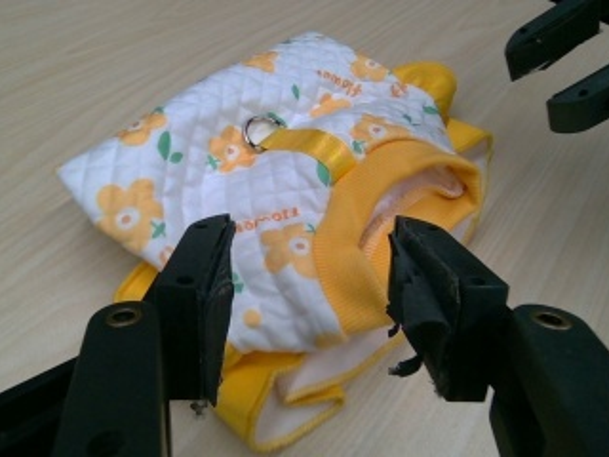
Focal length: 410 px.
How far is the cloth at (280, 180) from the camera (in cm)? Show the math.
True size: about 16.2 cm
Endpoints: (214, 74), (386, 349)
Apparent size = sqrt((386 - 214)^2 + (349 - 74)^2) = 324 px
Depth = focal length * true size / apparent size = 410 * 16.2 / 324 = 20.5 cm
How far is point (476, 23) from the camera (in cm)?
37.8
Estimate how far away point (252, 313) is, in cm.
15.5
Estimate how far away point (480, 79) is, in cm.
32.3
